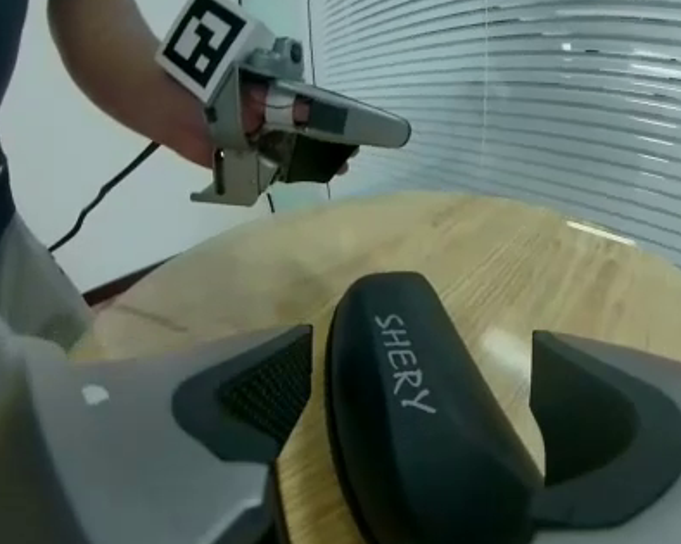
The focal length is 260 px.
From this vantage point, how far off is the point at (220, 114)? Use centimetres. Approximately 14.8 cm
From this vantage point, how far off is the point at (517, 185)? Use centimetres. Approximately 32.3 cm
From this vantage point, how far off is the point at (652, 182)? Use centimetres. Approximately 15.1 cm
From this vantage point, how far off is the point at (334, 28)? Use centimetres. Approximately 51.8 cm
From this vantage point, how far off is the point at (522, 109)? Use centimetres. Approximately 25.4 cm
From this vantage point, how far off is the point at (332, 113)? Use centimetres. Approximately 15.1 cm
